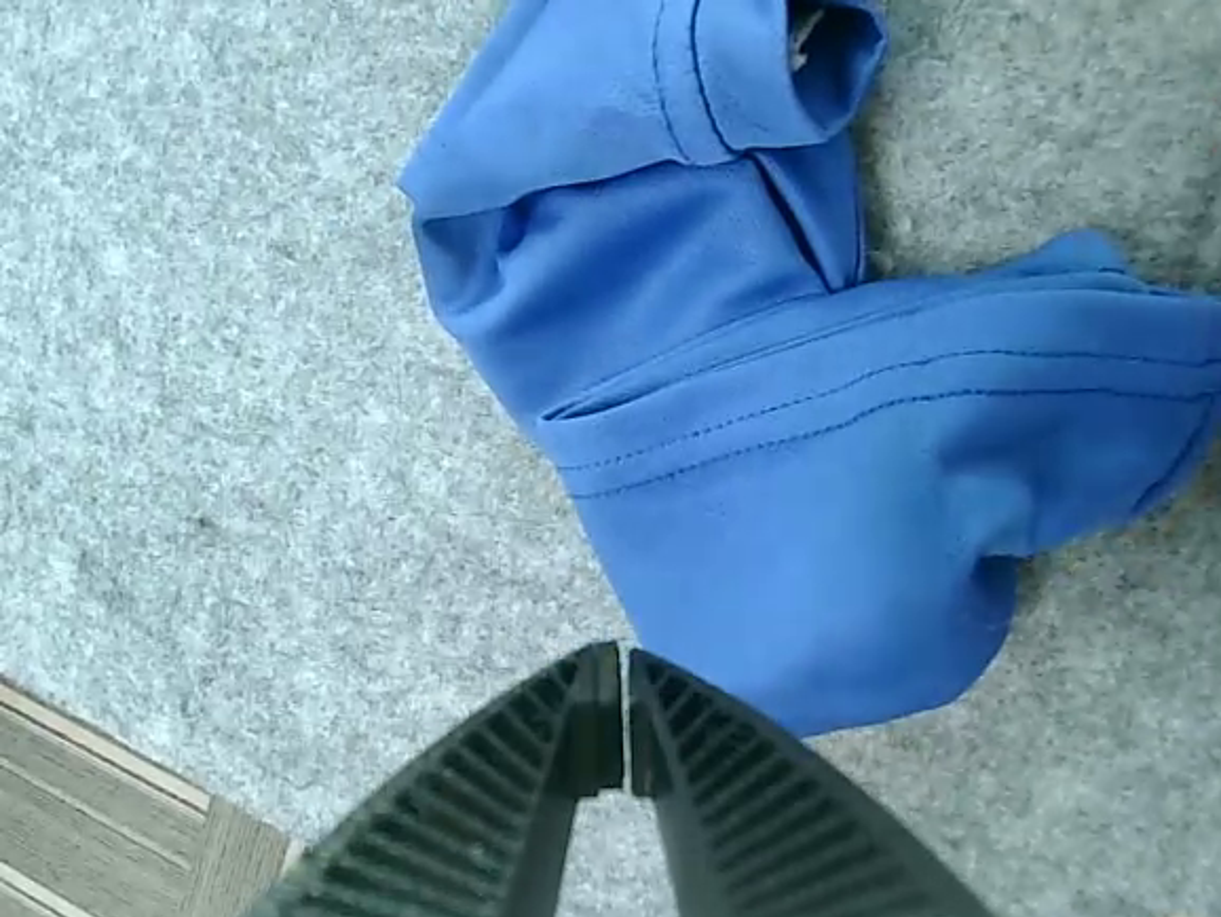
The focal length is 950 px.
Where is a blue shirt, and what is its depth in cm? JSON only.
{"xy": [843, 487], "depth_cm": 18.0}
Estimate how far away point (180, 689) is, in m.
0.29
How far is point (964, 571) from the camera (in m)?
0.17
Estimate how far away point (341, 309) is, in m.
0.26
